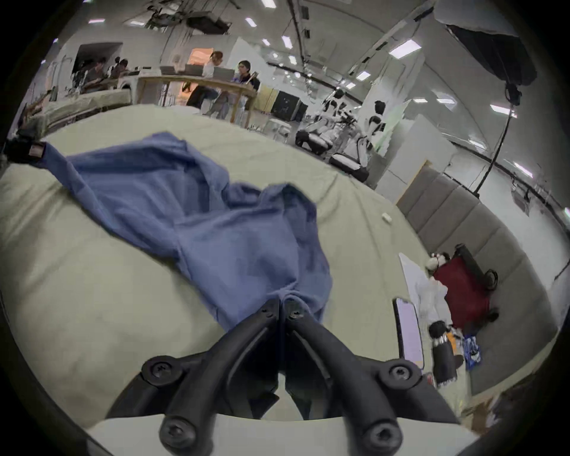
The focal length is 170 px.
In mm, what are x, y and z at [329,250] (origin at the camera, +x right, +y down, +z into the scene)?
(87, 43, 321)

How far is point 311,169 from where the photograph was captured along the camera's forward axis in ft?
2.186

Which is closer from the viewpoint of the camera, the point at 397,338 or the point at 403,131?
the point at 397,338

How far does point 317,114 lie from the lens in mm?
3025

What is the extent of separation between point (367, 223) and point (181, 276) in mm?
509

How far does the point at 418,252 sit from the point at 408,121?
3129mm

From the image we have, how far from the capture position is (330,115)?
2795 millimetres

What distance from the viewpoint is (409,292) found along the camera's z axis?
0.326 m

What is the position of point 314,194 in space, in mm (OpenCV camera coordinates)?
(86, -100, 489)

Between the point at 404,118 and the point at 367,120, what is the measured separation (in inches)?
50.89

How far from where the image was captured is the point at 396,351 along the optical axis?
0.194 metres

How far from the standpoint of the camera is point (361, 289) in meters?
0.274

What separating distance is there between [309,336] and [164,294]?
0.164 m

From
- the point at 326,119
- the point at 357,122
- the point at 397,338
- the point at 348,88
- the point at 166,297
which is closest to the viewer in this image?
the point at 166,297

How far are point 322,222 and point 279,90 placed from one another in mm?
8236

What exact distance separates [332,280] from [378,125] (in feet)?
9.103

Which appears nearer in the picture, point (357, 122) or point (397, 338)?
point (397, 338)

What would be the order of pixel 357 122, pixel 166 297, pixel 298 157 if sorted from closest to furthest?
pixel 166 297, pixel 298 157, pixel 357 122

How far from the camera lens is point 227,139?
582mm

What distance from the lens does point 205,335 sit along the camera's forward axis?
0.136 meters

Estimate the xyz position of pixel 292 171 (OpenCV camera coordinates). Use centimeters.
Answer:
(2.6, -19.6, 56.4)

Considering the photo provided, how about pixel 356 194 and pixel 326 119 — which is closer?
pixel 356 194

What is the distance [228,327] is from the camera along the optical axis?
0.147 m
